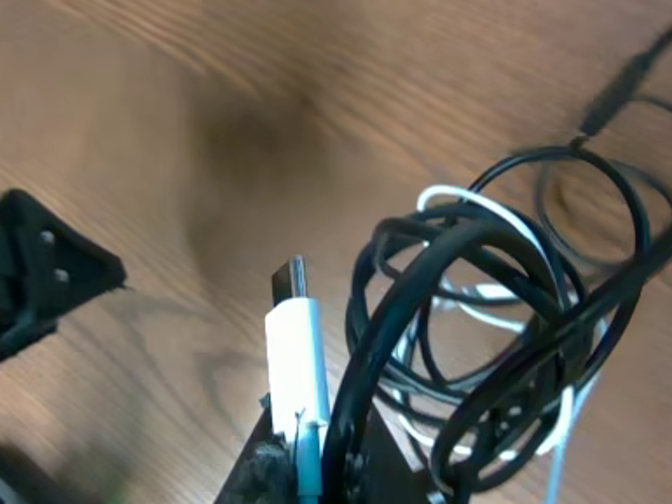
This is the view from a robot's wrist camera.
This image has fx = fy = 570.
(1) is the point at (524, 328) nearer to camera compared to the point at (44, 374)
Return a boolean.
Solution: true
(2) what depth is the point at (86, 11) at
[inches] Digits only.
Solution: 21.8
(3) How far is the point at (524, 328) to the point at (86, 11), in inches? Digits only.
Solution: 20.0
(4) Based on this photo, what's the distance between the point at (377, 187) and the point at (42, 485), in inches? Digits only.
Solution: 15.1
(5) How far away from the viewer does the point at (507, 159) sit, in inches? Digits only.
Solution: 16.9
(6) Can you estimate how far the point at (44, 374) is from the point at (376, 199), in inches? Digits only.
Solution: 13.1
